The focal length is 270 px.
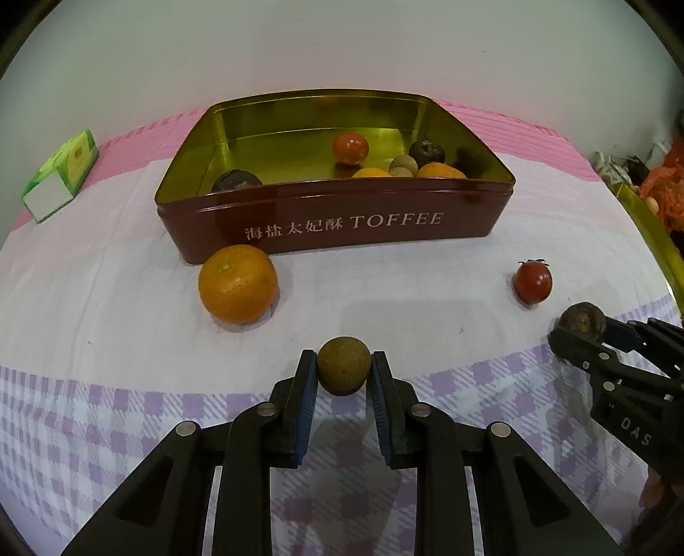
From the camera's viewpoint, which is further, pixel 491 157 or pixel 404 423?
pixel 491 157

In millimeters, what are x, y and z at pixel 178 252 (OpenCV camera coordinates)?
(-111, -18, 158)

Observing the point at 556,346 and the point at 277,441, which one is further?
the point at 556,346

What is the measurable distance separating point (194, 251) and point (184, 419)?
0.316 ft

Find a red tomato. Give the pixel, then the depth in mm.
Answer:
[350,147], 200 mm

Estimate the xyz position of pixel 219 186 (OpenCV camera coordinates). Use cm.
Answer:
(-7.9, -6.1, 15.5)

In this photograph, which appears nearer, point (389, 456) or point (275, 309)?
point (389, 456)

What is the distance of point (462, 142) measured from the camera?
0.647 ft

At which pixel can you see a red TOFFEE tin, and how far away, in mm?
(340, 221), 148 mm

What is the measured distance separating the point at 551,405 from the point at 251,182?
239 millimetres

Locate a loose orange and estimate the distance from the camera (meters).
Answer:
(238, 284), 0.115 meters

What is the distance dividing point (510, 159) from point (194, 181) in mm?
355

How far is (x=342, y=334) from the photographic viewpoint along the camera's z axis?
5.26 inches

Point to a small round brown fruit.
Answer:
[344,364]

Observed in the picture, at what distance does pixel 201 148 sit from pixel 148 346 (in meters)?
0.169

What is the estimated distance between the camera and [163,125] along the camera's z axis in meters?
0.290

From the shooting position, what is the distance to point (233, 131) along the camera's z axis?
236 mm

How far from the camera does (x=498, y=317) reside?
14.3 centimetres

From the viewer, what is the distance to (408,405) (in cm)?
7.7

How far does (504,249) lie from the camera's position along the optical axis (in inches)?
6.91

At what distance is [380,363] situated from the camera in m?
0.101
